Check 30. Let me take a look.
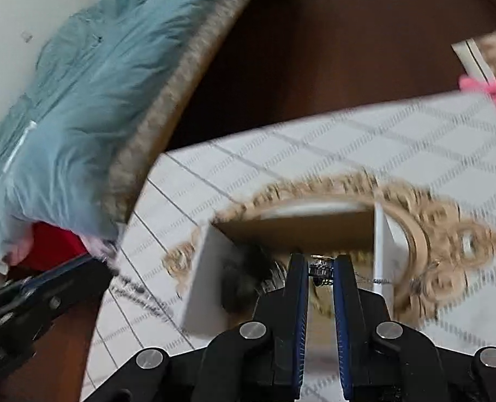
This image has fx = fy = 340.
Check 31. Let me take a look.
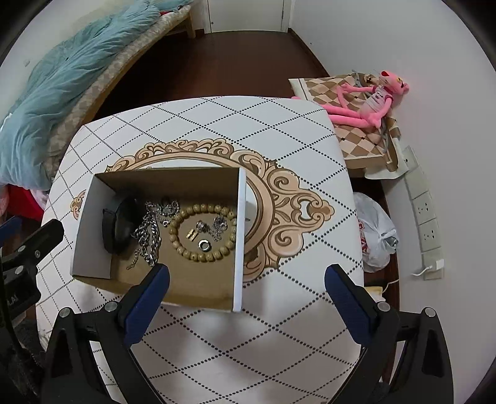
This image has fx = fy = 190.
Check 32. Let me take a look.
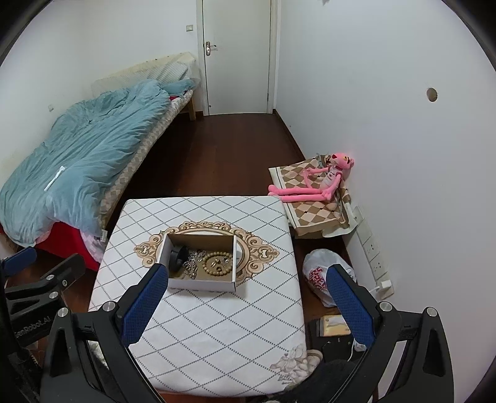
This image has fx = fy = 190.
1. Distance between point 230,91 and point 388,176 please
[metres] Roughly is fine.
Roughly 2.20 m in a straight line.
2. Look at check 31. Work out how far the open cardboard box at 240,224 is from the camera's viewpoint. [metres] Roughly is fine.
0.15 m, roughly.
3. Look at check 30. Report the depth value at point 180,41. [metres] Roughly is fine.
About 0.89 m from the camera.
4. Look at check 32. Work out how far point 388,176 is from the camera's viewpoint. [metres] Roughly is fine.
0.56 m from the camera.
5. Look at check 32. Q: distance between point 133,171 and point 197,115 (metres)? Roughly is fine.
My estimate is 1.83 m.
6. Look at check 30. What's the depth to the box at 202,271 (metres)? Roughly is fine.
0.33 m, roughly.
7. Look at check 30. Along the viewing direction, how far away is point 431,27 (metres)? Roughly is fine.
Somewhere near 1.15 m.
